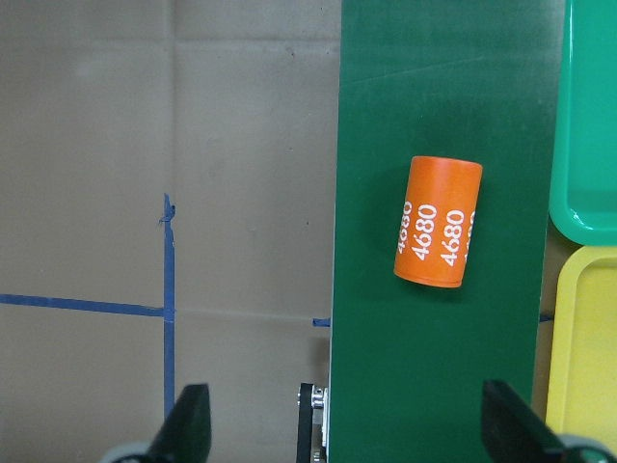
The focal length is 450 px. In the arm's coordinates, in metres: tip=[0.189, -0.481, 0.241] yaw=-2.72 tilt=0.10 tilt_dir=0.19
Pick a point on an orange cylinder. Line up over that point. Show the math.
Orange cylinder: pixel (444, 183)
Going straight down, the gripper lands at: (351, 294)
Error right in the picture ≈ 0.062 m
Error up in the picture ≈ 0.080 m
Picture right, in the arm's axes = (cos(yaw), sin(yaw)) = (cos(-2.72), sin(-2.72)) = (-0.912, -0.409)
Picture up, in the arm's axes = (-sin(yaw), cos(yaw)) = (0.409, -0.912)
Move = error right × picture right + error up × picture up = 0.062 × (-0.912, -0.409) + 0.080 × (0.409, -0.912) = (-0.024, -0.098) m
Goal = tip + move = (0.189, -0.481) + (-0.024, -0.098) = (0.165, -0.579) m
Length of the move = √((-0.024)² + (-0.098)²) = 0.101 m
Lined up to begin with (within 0.02 m)? 0.101 ≥ 0.02, so no
